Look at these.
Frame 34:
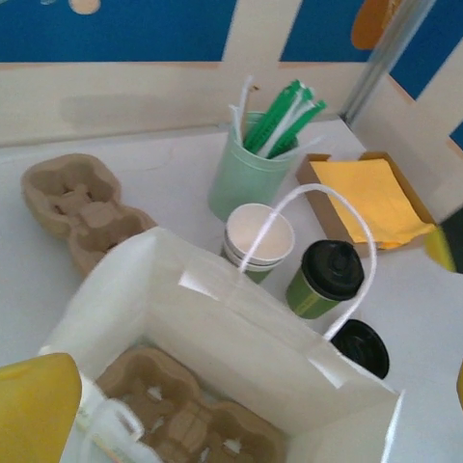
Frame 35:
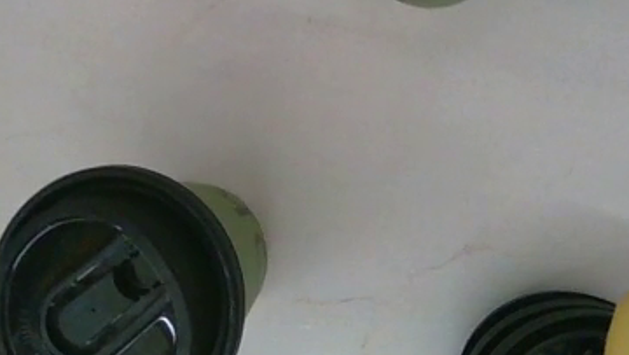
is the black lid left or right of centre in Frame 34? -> Right.
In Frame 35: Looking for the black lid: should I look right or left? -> Left.
